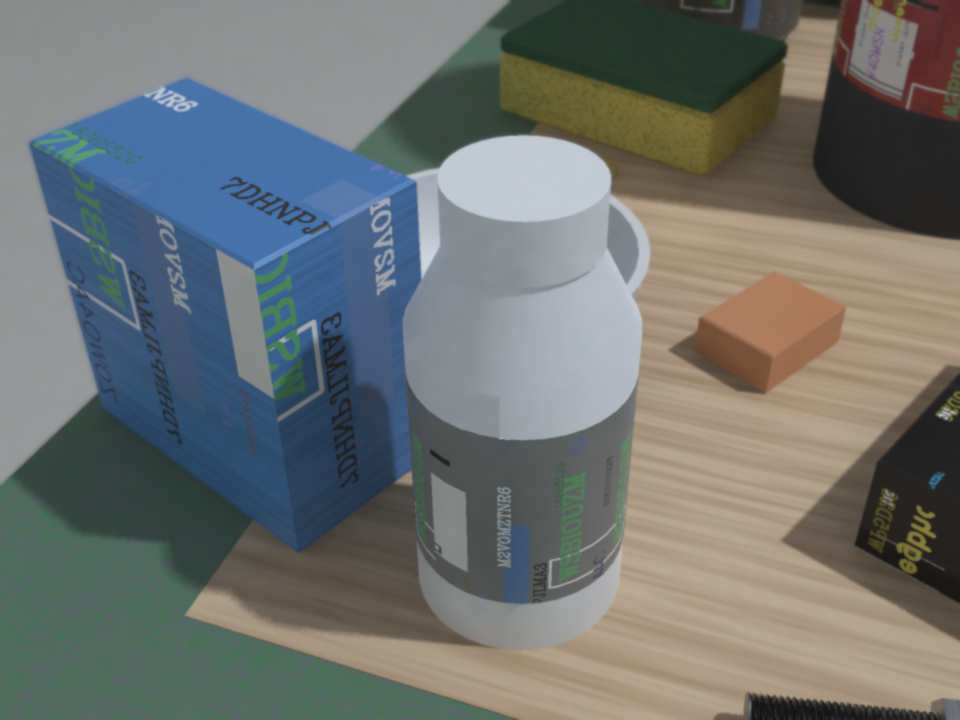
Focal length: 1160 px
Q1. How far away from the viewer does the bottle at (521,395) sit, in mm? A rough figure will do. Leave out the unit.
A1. 202

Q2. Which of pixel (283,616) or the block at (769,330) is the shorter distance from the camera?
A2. pixel (283,616)

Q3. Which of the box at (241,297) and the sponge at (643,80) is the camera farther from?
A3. sponge

